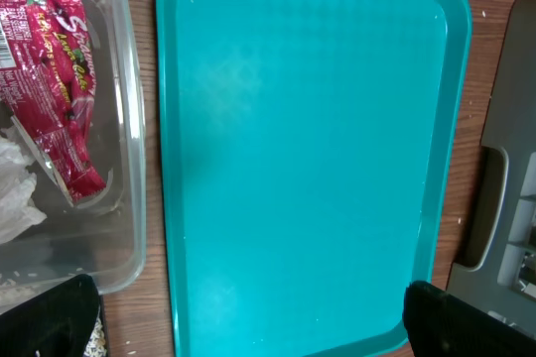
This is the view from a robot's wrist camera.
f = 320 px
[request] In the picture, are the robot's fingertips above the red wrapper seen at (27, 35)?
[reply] No.
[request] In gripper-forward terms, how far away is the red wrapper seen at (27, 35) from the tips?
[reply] 0.148 m.
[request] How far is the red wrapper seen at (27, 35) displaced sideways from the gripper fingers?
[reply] Left by 0.141 m.
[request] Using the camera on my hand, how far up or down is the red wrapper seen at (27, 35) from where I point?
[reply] Up by 0.065 m.
